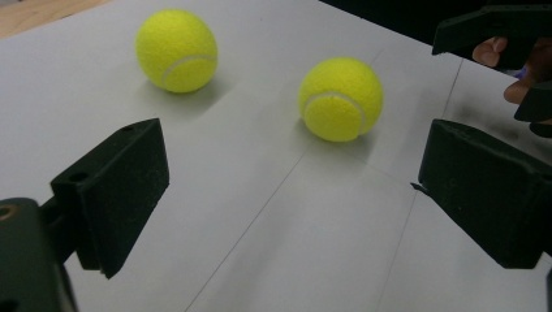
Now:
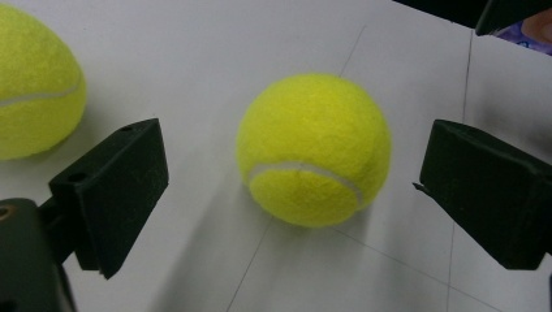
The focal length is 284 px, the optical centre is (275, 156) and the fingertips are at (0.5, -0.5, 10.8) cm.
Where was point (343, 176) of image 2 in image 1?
[354, 100]
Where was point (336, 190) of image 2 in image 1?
[351, 107]
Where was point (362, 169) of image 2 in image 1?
[365, 99]
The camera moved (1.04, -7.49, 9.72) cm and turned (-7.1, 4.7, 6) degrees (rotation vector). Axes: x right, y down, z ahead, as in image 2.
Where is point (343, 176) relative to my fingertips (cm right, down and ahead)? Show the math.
Same point in image 1: (354, 100)
Lens distortion: small
Corrected for the turn = (354, 100) rotated by (7.1, -4.7, -6) degrees = (323, 57)
Disparity in y = 57 - 176 = -119 px
Pixels from centre = 57 - 156 = -99 px
Depth = (focal length * move down - pixels from centre * move ahead) / disparity = (284 * (-7.49) - (-99) * 9.72) / (-119) = (-2127.16 - (-962.28)) / (-119) = -1164.88 / (-119) = 9.8 cm
Right of the camera = (x - centre x) * depth / focal length = (343 - 275) * 9.8 / 284 = 2.3 cm
Down from the camera = (y - centre y) * depth / focal length = (176 - 156) * 9.8 / 284 = 0.7 cm
From the fingertips = (right, down, depth) - fingertips = (2.3, 0.7, 9.8) - (0.5, -0.5, 10.8) = (1.8, 1.2, -1.0) cm
Would the fingertips close on that exact spot? yes
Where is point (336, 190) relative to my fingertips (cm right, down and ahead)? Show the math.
Same point in image 1: (351, 107)
Lens distortion: small
Corrected for the turn = (351, 107) rotated by (7.1, -4.7, -6) degrees = (321, 64)
Disparity in y = 64 - 190 = -126 px
Pixels from centre = 64 - 156 = -92 px
Depth = (focal length * move down - pixels from centre * move ahead) / disparity = (284 * (-7.49) - (-92) * 9.72) / (-126) = (-2127.16 - (-894.24)) / (-126) = -1232.92 / (-126) = 9.8 cm
Right of the camera = (x - centre x) * depth / focal length = (336 - 275) * 9.8 / 284 = 2.1 cm
Down from the camera = (y - centre y) * depth / focal length = (190 - 156) * 9.8 / 284 = 1.2 cm
From the fingertips = (right, down, depth) - fingertips = (2.1, 1.2, 9.8) - (0.5, -0.5, 10.8) = (1.6, 1.7, -1.0) cm
Would the fingertips close on that exact spot? maybe
